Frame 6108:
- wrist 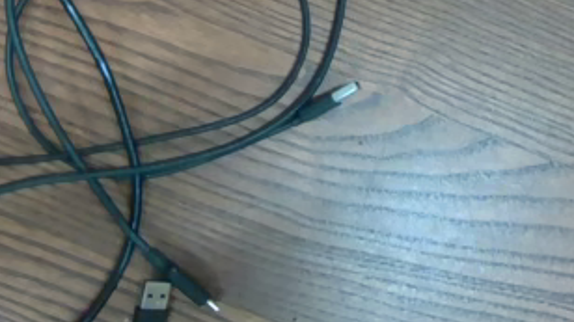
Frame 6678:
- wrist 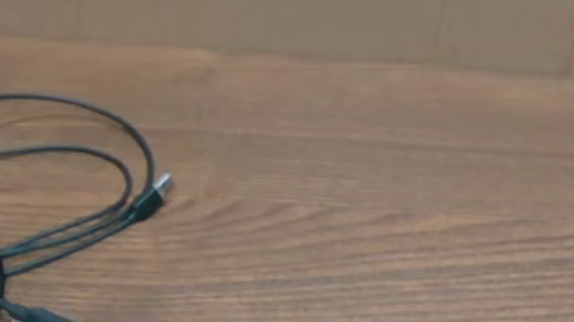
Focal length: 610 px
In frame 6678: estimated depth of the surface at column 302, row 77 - 0.58 m
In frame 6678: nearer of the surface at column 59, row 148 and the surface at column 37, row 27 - the surface at column 59, row 148
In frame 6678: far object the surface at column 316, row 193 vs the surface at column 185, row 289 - the surface at column 316, row 193
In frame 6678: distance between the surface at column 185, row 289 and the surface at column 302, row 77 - 0.30 m
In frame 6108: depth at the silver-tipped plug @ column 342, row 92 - 0.30 m
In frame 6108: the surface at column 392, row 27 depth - 0.31 m
